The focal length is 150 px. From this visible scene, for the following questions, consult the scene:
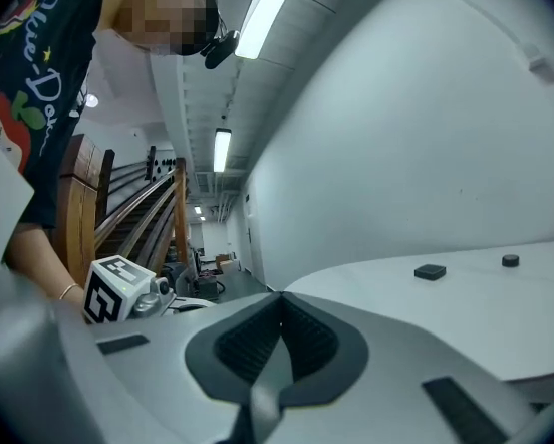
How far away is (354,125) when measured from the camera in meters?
0.743

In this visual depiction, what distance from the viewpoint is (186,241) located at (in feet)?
7.033

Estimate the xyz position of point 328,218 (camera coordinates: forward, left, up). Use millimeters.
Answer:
(1063, -375, 24)

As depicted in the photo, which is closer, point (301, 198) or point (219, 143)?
point (301, 198)

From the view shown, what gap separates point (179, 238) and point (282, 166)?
1818 mm

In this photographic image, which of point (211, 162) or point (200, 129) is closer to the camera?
point (200, 129)

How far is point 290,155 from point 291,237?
859mm

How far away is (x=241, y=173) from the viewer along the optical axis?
318.2cm

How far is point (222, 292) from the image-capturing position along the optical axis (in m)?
2.589

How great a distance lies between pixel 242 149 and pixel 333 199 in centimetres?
235.7

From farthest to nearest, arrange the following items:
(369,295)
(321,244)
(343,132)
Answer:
(321,244) > (343,132) > (369,295)

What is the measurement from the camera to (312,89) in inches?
39.84

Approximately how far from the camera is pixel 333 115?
877 mm

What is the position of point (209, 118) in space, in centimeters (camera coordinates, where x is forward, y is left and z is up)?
(177.8, 96.4, 145.7)

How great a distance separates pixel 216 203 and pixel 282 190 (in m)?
3.445

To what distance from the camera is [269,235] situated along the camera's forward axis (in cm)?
220.5

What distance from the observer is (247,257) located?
12.324 ft

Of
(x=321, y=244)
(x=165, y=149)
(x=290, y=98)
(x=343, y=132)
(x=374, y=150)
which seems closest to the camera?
(x=374, y=150)

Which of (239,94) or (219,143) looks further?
(219,143)

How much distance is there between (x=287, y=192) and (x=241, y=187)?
94.52 inches

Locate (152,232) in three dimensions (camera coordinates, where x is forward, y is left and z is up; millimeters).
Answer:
(1106, 1085, -98)

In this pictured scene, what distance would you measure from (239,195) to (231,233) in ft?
5.130

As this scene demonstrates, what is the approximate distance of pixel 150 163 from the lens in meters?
3.739
